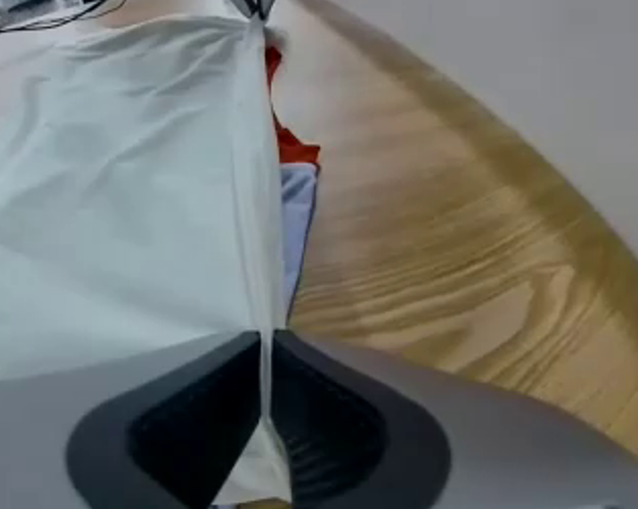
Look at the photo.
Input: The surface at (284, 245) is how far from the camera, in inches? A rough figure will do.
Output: The surface at (284, 245) sits about 7 inches away.
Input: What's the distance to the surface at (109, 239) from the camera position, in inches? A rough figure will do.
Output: 6 inches or so.
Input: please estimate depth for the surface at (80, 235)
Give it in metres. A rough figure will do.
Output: The depth is 0.14 metres.
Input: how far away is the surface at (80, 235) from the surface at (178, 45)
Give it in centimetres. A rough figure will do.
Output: Around 26 centimetres, point to point.
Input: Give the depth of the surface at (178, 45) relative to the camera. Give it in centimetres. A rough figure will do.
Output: That's 27 centimetres.
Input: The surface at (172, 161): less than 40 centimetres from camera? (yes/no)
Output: Yes
